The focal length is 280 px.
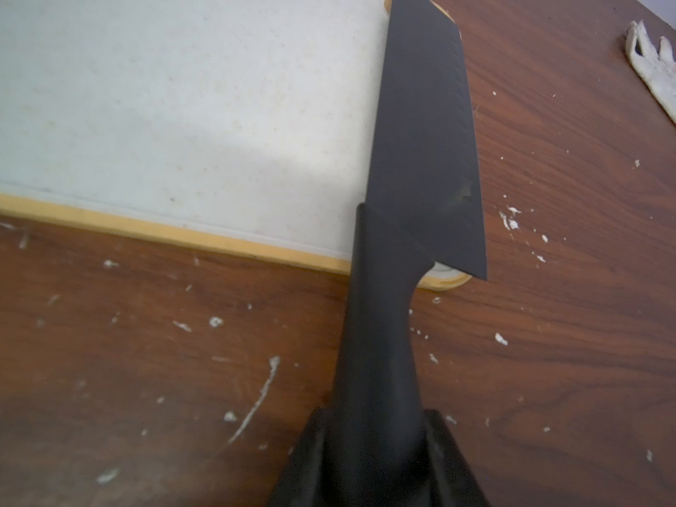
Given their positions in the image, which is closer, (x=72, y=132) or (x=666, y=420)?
(x=72, y=132)

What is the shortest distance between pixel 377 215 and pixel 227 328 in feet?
0.23

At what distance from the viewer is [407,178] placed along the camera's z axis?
0.14m

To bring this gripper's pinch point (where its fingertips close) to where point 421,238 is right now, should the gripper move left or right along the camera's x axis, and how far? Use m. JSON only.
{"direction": "right", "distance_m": 0.030}

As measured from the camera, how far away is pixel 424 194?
137 millimetres

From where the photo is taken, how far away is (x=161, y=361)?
0.10 m

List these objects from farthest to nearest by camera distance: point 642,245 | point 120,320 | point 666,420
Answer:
point 642,245 → point 666,420 → point 120,320

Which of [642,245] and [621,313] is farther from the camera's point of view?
[642,245]

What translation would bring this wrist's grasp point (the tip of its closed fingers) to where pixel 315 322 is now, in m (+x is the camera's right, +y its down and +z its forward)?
(-0.017, -0.026, 0.018)

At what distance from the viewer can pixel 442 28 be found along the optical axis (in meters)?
0.19

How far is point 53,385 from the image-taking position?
8.8cm

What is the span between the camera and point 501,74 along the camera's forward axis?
22.5 cm

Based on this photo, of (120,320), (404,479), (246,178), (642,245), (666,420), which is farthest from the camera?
(642,245)

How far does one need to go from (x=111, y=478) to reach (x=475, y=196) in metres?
0.18

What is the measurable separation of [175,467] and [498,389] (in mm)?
126

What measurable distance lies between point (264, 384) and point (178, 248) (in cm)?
5.5

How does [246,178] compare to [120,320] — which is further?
[246,178]

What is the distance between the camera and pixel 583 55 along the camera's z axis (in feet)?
0.97

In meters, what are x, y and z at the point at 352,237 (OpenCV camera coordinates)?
(0.007, -0.006, 0.122)

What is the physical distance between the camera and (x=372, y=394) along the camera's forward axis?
79mm

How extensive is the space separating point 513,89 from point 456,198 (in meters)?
0.15

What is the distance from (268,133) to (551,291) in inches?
6.71

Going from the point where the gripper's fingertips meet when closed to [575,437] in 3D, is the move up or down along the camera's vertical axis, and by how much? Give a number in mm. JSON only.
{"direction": "down", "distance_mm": 31}

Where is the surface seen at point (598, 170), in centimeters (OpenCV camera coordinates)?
(21.5, -6.4, 21.7)

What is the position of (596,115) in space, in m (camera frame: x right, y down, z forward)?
(0.249, -0.124, 0.252)

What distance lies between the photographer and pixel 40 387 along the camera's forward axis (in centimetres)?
8.7

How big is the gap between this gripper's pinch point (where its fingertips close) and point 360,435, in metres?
0.02
